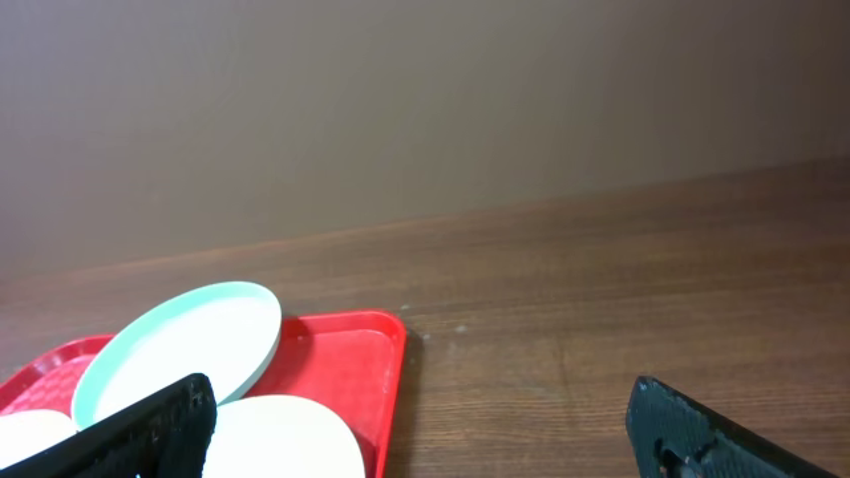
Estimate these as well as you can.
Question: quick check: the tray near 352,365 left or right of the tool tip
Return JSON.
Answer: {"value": "left"}

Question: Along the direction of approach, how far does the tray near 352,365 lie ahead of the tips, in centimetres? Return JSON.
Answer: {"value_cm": 21.9}

